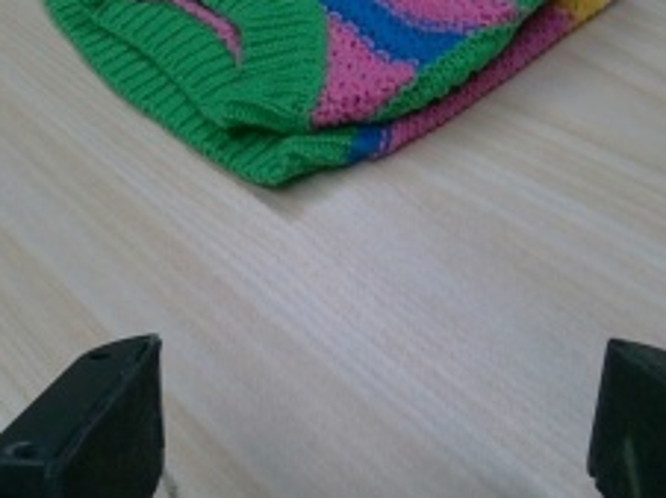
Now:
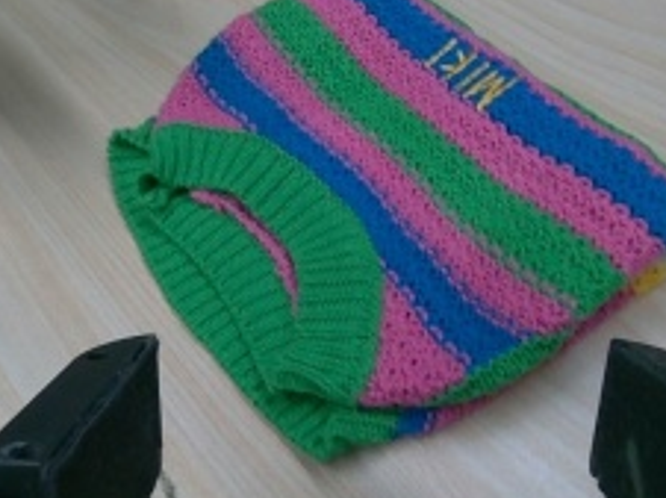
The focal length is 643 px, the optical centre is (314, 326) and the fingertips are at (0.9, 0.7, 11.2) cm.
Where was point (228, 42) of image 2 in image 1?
out of view
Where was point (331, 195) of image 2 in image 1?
out of view
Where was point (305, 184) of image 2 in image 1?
out of view
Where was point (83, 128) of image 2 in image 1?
out of view
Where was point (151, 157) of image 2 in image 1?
out of view
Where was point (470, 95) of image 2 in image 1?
out of view
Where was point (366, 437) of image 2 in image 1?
[322, 155]
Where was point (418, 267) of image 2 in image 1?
[360, 5]
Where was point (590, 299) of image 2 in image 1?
out of view
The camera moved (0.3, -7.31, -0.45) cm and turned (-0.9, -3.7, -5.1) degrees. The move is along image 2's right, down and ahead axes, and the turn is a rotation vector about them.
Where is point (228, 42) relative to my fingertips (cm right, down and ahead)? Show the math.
In image 1: out of view, so can't triangulate
Depth by eye ≈ 22.8 cm
Right of the camera = (x - centre x) * depth / focal length = (228 - 314) * 22.8 / 643 = -3.0 cm
Down from the camera = (y - centre y) * depth / focal length = (42 - 326) * 22.8 / 643 = -10.1 cm
Offset = (right, down, depth) - fingertips = (-3.0, -10.1, 22.8) - (0.9, 0.7, 11.2) = (-3.9, -10.8, 11.6) cm
Would closing now pinch that exact spot? no
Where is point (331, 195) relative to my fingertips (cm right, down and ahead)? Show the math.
In image 1: out of view, so can't triangulate
Depth by eye ≈ 19.5 cm
Right of the camera = (x - centre x) * depth / focal length = (331 - 314) * 19.5 / 643 = 0.5 cm
Down from the camera = (y - centre y) * depth / focal length = (195 - 326) * 19.5 / 643 = -4.0 cm
Offset = (right, down, depth) - fingertips = (0.5, -4.0, 19.5) - (0.9, 0.7, 11.2) = (-0.4, -4.7, 8.3) cm
Would closing now pinch that exact spot? no
